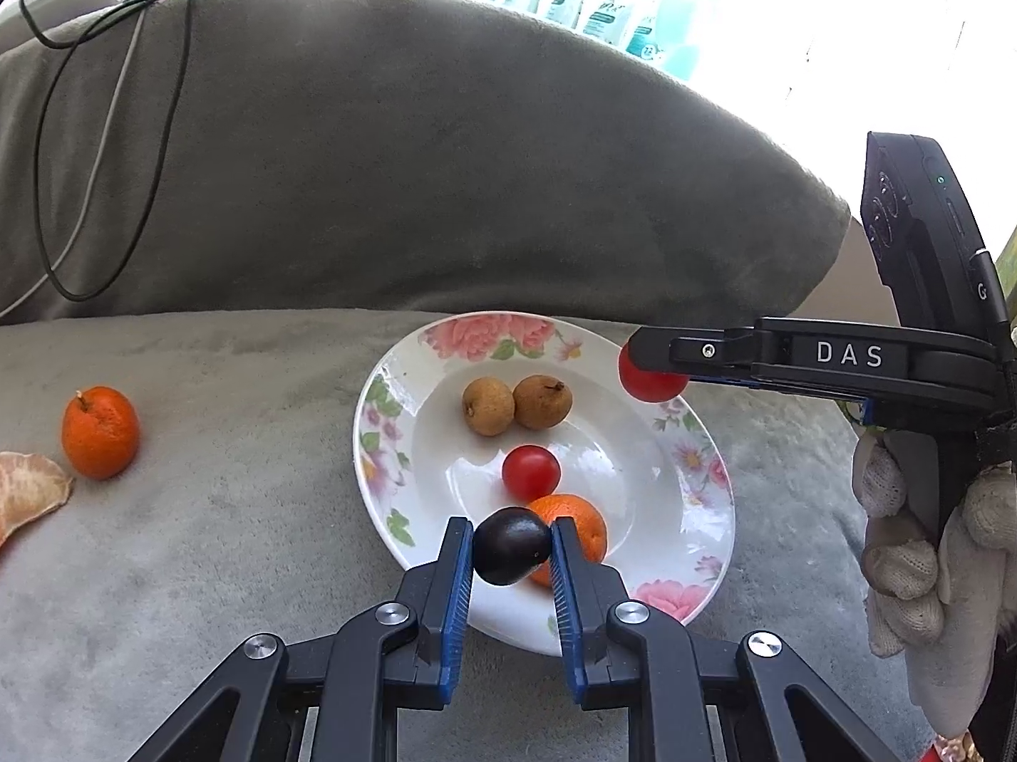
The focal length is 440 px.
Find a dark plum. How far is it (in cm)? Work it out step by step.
Location: (510, 547)
Opposite edges: (487, 517), (530, 573)
Size in the image = sqrt((530 - 487)^2 + (573 - 517)^2) = 71 px
Real size: about 2.0 cm
Distance = focal length * real size / size in the image = 440 * 2.0 / 71 = 12.4 cm
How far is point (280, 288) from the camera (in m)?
0.242
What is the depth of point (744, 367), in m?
0.139
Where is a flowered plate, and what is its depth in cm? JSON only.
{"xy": [377, 458], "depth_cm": 15.7}
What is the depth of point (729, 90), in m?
0.890
